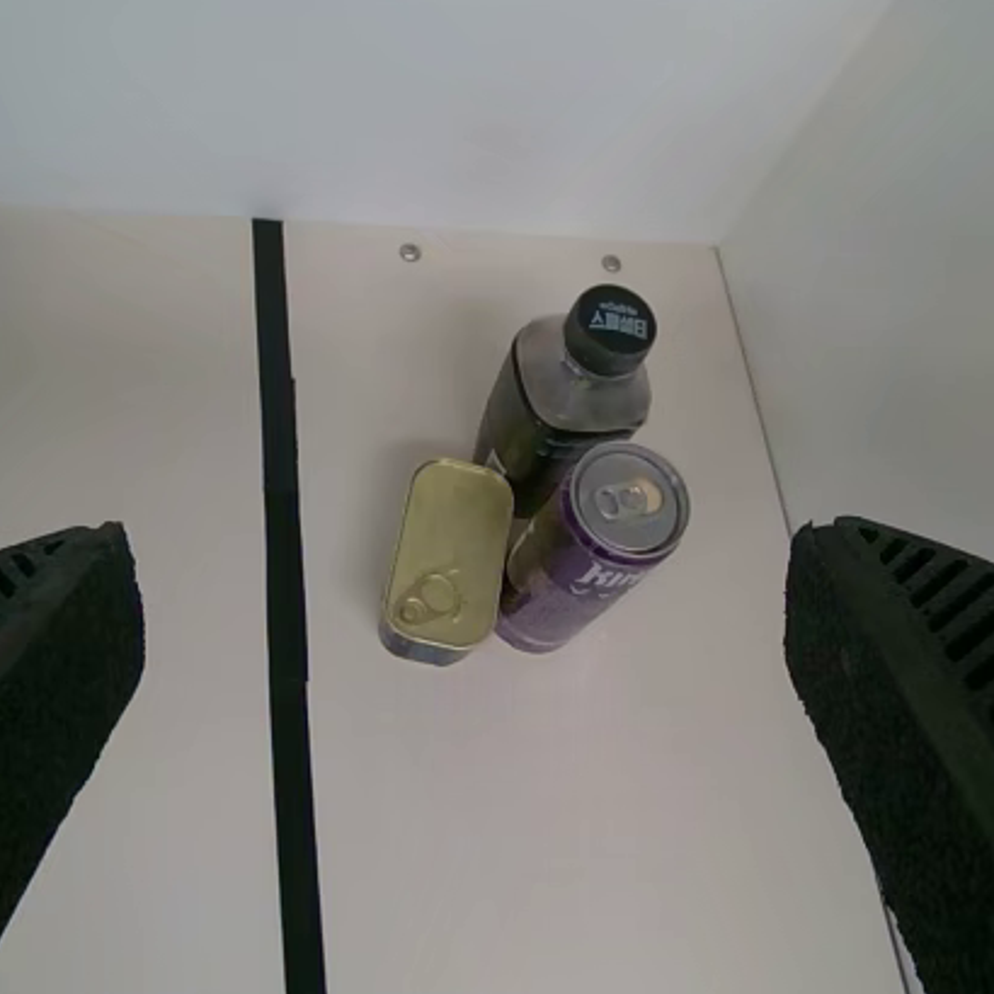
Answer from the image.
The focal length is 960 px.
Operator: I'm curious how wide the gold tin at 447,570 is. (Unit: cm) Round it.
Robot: 5
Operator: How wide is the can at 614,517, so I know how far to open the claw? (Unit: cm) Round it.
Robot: 5
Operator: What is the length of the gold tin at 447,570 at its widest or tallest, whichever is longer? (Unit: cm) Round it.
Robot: 11
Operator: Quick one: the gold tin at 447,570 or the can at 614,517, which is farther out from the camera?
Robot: gold tin
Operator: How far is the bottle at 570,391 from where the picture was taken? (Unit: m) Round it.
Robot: 0.45
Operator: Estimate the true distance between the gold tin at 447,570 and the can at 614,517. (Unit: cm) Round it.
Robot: 12
